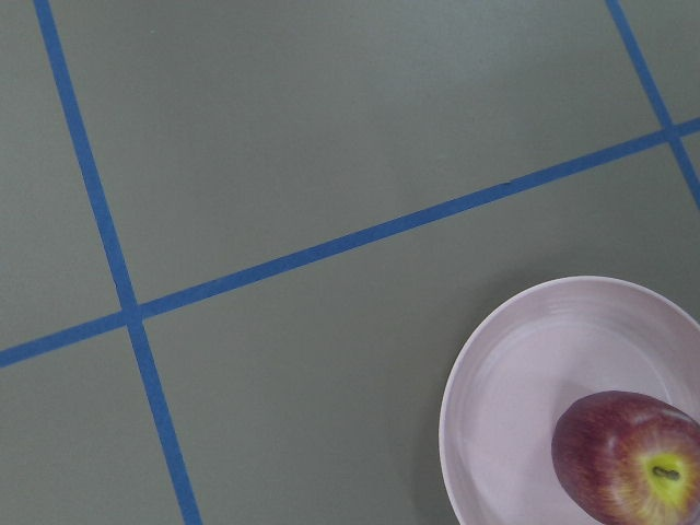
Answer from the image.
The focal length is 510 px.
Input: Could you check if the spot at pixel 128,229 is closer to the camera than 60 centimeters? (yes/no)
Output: yes
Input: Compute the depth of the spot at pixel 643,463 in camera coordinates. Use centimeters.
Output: Estimated at 27.3 centimeters.
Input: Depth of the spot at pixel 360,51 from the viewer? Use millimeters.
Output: The spot at pixel 360,51 sits about 376 millimeters away.
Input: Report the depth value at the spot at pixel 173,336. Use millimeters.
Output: Its depth is about 336 millimeters.
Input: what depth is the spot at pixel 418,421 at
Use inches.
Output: Approximately 13.3 inches.
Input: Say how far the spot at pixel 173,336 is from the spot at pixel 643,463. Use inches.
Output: Roughly 11.4 inches in a straight line.
